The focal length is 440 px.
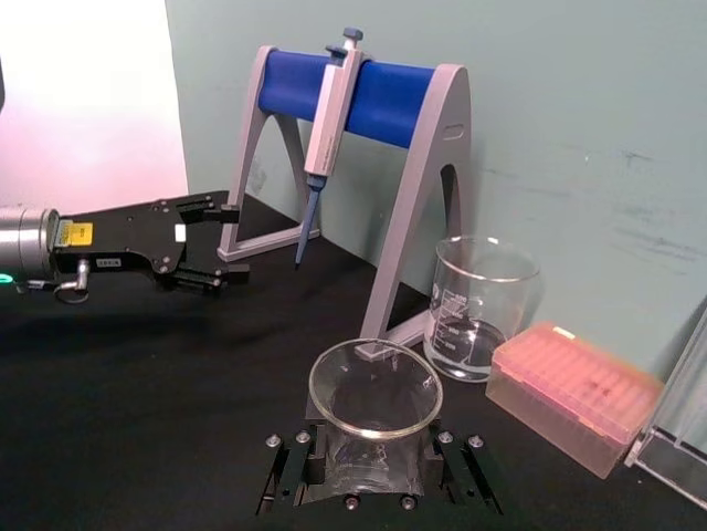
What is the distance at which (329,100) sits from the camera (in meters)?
0.405

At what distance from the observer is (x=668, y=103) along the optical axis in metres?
0.315

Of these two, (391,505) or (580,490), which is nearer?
(391,505)

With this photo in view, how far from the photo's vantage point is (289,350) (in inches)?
17.29

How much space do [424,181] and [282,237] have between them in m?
0.333

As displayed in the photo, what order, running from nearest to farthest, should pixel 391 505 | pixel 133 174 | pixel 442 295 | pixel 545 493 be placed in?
pixel 391 505 < pixel 545 493 < pixel 442 295 < pixel 133 174

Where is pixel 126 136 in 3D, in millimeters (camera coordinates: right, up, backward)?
(-503, 290, -968)

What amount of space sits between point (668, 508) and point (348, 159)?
494 millimetres

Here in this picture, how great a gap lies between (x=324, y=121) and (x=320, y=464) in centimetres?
33.4

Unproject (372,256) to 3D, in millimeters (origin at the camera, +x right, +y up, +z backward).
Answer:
(31, 14, -620)

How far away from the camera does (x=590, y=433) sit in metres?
0.325

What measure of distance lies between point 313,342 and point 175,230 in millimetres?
176

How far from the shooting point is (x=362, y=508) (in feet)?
0.361

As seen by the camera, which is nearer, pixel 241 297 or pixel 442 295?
pixel 442 295

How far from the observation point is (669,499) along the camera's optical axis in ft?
1.038

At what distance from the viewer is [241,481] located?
1.004 ft

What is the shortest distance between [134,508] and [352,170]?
45.8cm

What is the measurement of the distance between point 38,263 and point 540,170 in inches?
16.84

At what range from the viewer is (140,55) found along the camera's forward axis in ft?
3.020

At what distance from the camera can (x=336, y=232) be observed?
2.200ft

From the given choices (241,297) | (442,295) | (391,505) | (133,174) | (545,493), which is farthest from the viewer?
(133,174)

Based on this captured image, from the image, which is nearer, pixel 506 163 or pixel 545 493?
pixel 545 493

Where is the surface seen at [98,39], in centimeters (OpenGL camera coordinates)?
(-50.4, 45.4, -86.3)
